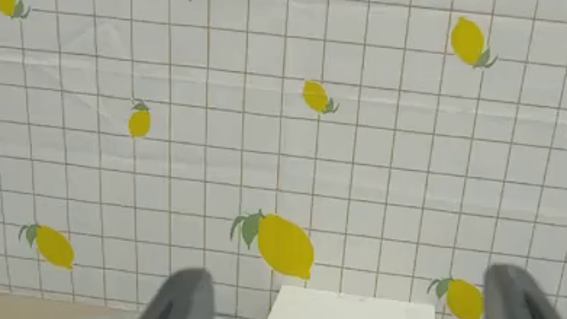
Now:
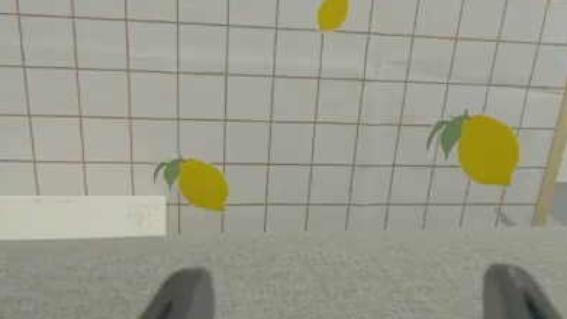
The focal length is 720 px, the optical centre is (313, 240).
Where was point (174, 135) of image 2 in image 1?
[449, 260]
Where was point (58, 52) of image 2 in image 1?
[375, 191]
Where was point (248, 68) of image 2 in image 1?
[516, 215]
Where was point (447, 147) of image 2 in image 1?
out of view
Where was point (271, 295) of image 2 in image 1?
out of view
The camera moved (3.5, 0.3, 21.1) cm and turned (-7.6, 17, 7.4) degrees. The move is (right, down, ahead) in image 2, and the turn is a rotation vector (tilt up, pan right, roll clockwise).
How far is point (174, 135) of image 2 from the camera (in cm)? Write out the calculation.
Match in image 1: (449, 260)
Lens distortion: small
Corrected for the turn = (449, 260) rotated by (7.6, -17, -7.4) degrees = (229, 160)
Parallax in x = 229 − 174 = 55 px
Pixels from centre = 229 − 313 = -84 px
Depth = (focal length × move right − pixels from centre × move ahead) ÷ parallax = (720 × 3.5 − (-84) × 21.1) ÷ 55 = (2520 − (-1772.4)) ÷ 55 = 4292.4 ÷ 55 = 78.0 cm
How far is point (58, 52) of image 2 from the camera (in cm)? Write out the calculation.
Match in image 1: (375, 191)
Lens distortion: small
Corrected for the turn = (375, 191) rotated by (7.6, -17, -7.4) degrees = (145, 97)
Parallax in x = 145 − 58 = 87 px
Pixels from centre = 145 − 313 = -168 px
Depth = (focal length × move right − pixels from centre × move ahead) ÷ parallax = (720 × 3.5 − (-168) × 21.1) ÷ 87 = (2520 − (-3544.8)) ÷ 87 = 6064.8 ÷ 87 = 69.7 cm
